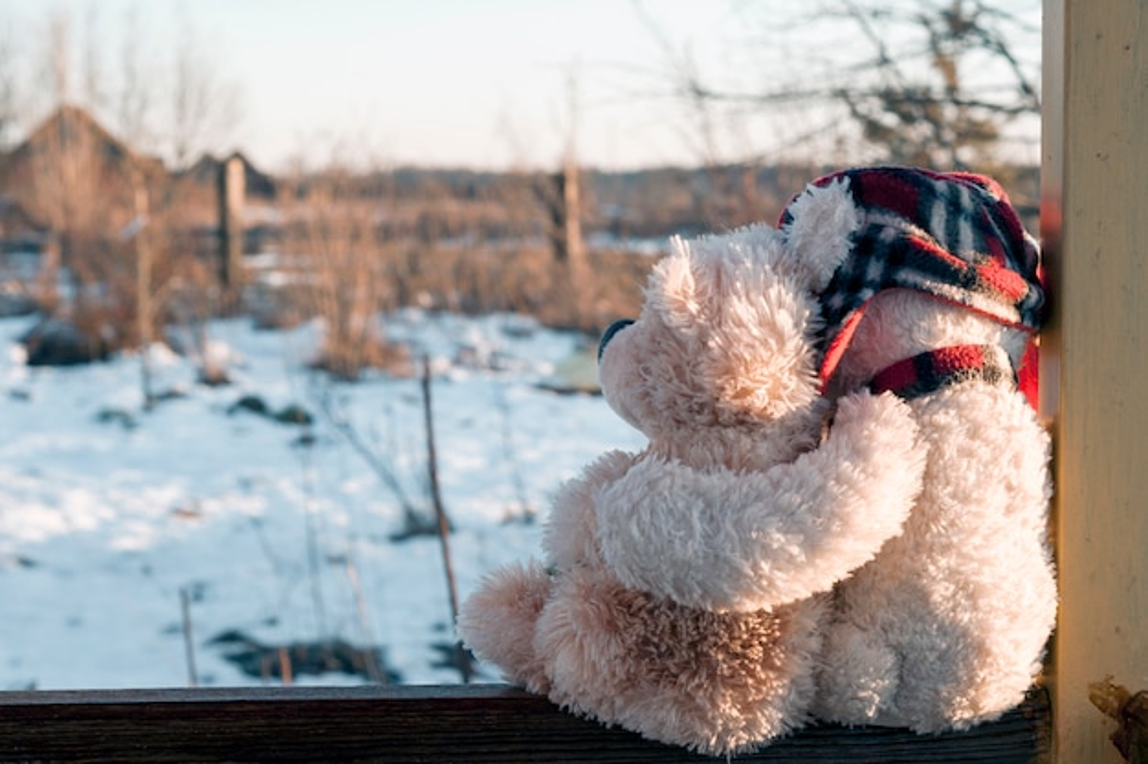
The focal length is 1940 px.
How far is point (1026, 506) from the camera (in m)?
0.899
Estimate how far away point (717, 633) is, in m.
0.888
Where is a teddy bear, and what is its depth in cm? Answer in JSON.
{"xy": [974, 436], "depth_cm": 89.0}
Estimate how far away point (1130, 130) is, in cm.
90.9
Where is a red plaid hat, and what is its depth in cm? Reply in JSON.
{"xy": [928, 250], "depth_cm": 89.4}
